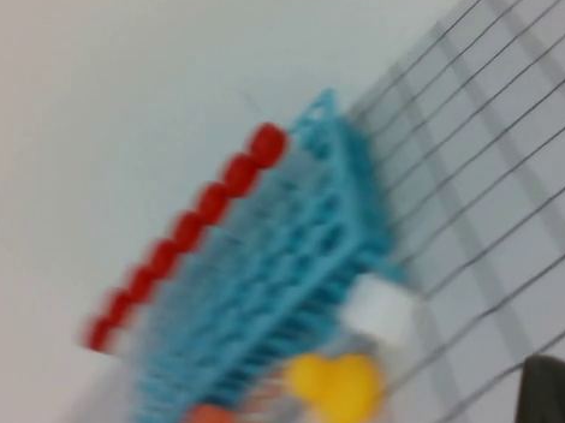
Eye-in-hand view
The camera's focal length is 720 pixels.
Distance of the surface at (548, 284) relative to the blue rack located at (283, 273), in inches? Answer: My estimate is 5.8 in.
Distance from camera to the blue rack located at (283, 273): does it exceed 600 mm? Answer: no
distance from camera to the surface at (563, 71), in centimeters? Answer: The depth is 37.8 cm.
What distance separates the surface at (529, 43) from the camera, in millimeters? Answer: About 414 mm from the camera.
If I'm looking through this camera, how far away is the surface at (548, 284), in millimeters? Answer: Its depth is about 312 mm.
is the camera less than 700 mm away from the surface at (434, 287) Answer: yes
